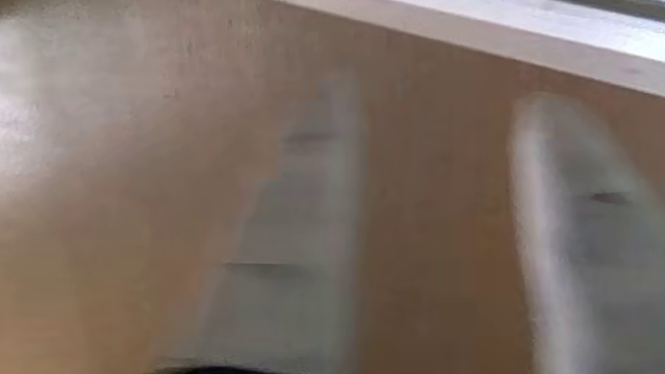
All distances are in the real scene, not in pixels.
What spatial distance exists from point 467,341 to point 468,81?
0.157 m

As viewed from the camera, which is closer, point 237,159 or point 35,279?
point 237,159

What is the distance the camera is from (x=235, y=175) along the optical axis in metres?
0.529

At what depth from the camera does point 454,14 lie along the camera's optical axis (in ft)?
0.978

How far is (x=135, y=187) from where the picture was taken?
612mm

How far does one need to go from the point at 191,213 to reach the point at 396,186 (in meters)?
0.198

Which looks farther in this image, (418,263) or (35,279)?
(35,279)

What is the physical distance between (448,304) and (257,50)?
0.182 m

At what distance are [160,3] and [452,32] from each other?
0.841 feet

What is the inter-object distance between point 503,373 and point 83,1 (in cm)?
36.9

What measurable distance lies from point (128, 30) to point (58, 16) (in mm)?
78

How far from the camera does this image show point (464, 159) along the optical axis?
15.65 inches

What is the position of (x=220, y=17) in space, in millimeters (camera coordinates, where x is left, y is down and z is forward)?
(67, -101, 472)

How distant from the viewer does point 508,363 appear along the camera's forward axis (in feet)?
1.444

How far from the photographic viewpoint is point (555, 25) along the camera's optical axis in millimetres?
273

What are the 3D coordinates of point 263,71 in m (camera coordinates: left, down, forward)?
(0.040, -0.068, 0.468)

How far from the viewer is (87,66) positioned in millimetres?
584

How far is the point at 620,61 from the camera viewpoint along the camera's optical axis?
270 millimetres

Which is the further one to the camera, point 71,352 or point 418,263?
point 71,352

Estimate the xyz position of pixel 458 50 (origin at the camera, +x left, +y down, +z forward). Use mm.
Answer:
(-59, -65, 372)

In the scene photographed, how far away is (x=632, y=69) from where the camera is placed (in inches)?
10.60
